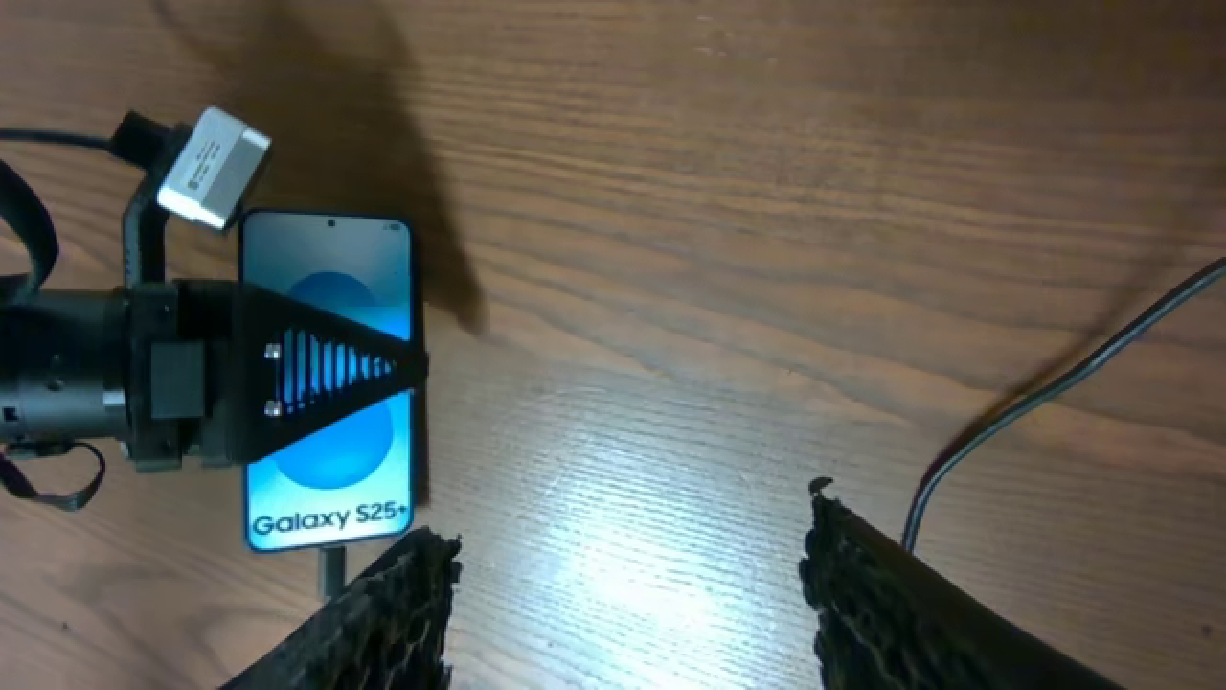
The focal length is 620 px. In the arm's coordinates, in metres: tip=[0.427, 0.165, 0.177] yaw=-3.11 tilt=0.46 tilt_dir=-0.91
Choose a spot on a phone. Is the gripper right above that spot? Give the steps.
Phone: pixel (330, 487)
Spot straight below the gripper: (730, 399)
Gap right in the picture ≈ -0.170 m
Gap up in the picture ≈ -0.041 m
Picture right, in the arm's axes = (cos(yaw), sin(yaw)) = (cos(-3.11), sin(-3.11)) = (-1.000, -0.032)
Picture up, in the arm's axes = (-sin(yaw), cos(yaw)) = (0.032, -1.000)
Move = gap right * picture right + gap up * picture up = -0.170 * (-1.000, -0.032) + (-0.041) * (0.032, -1.000) = (0.169, 0.046) m
New position = tip + move = (0.427, 0.165) + (0.169, 0.046) = (0.596, 0.211) m
Distance to move = sqrt(0.169^2 + 0.046^2) = 0.175 m
Lined up (within 0.02 m)? 0.175 >= 0.02, so no
